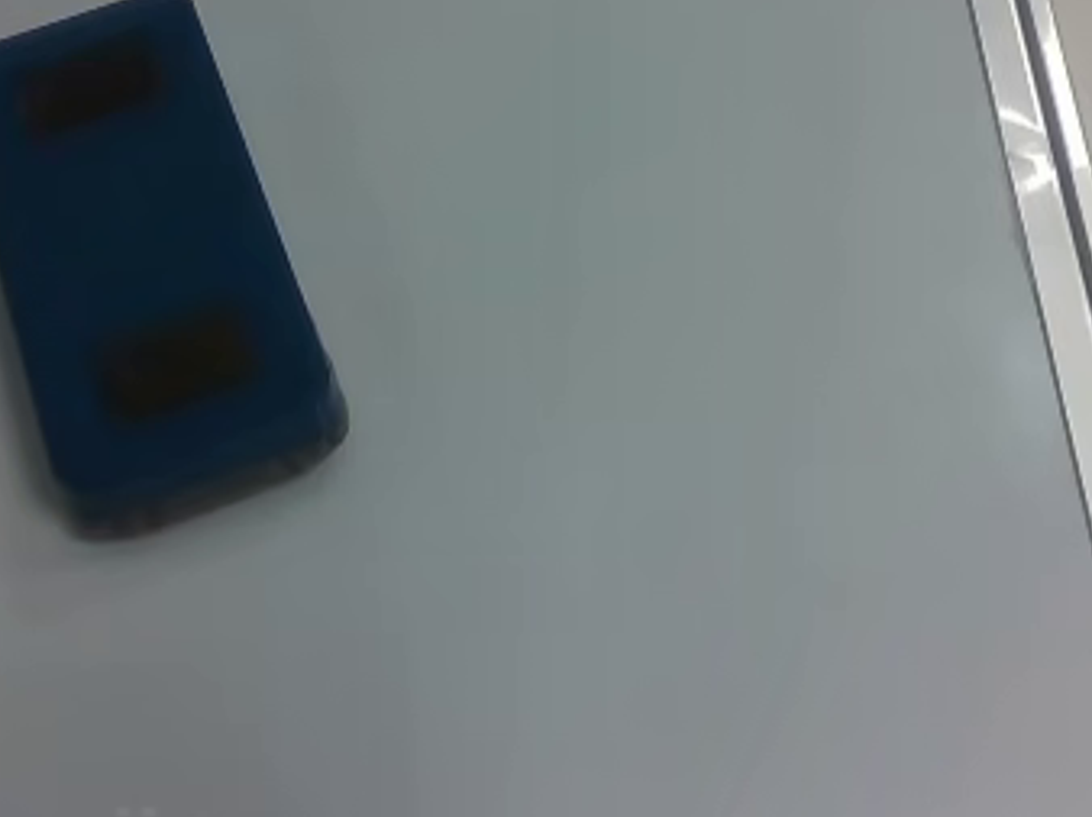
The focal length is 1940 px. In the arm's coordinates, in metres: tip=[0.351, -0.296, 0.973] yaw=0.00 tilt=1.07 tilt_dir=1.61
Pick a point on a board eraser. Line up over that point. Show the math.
Board eraser: pixel (140, 256)
Where the gripper would land: below the image
Error right in the image ~ -0.084 m
Error up in the image ~ 0.182 m
Image right, in the arm's axes = (cos(yaw), sin(yaw)) = (cos(0.00), sin(0.00)) = (1.000, 0.000)
Image up, in the arm's axes = (-sin(yaw), cos(yaw)) = (0.000, 1.000)
Move = error right * image right + error up * image up = -0.084 * (1.000, 0.000) + 0.182 * (0.000, 1.000) = (-0.084, 0.182) m
Target = tip + move = (0.351, -0.296) + (-0.084, 0.182) = (0.267, -0.114) m
Distance to move = sqrt((-0.084)**2 + 0.182**2) = 0.200 m
Already lined up (within 0.02 m)? 0.200 >= 0.02, so no
